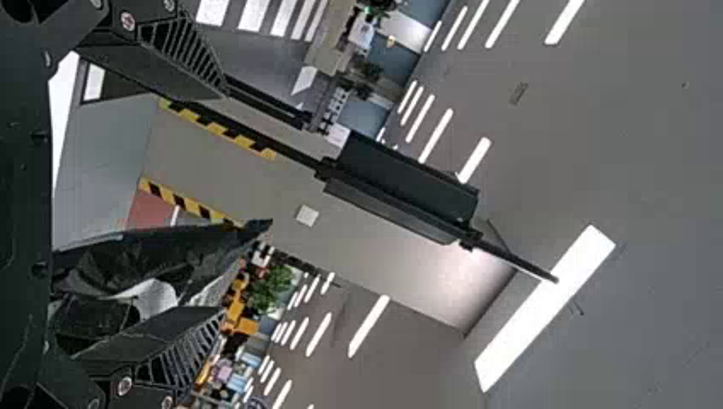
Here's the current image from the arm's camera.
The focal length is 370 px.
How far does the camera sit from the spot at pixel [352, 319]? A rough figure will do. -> 6.10 m
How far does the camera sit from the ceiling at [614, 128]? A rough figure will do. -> 2.37 m
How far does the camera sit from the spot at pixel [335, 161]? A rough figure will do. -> 1.71 m
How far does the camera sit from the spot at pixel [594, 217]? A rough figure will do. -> 2.20 m
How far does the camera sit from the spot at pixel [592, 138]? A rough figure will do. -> 2.53 m
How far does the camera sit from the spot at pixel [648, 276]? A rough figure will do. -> 1.71 m
